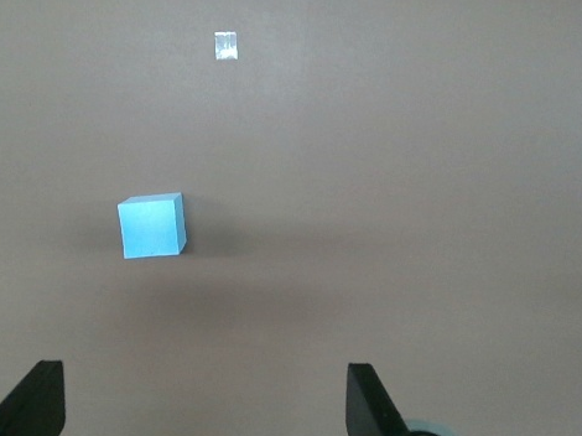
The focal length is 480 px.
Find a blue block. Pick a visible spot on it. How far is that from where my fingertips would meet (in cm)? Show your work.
Where the fingertips would meet: pixel (207, 372), depth ≈ 16.4 cm
Blue block: pixel (152, 219), depth ≈ 50.6 cm
Ahead = object depth − fingertip depth = 50.6 − 16.4 = 34.2 cm
Right of the fingertips ≈ -7.9 cm
Down from the fingertips ≈ -3.2 cm
Total distance = √(ahead² + right² + down²) = √(34.2² + (-7.9)² + (-3.2)²) = 35.2 cm
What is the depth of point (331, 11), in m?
0.537
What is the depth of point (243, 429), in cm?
60.7
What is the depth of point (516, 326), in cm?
58.7
